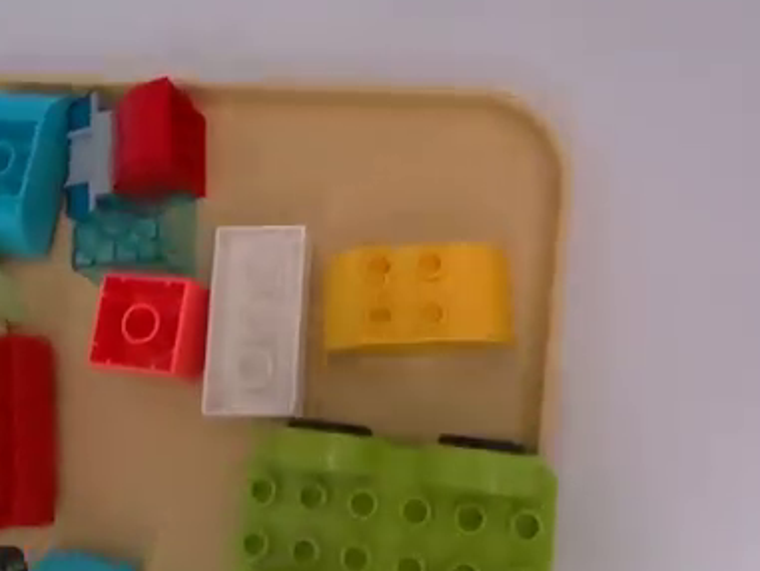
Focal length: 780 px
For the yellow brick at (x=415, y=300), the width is 3.3 cm.
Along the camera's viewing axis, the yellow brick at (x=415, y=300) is 24.4 cm out.
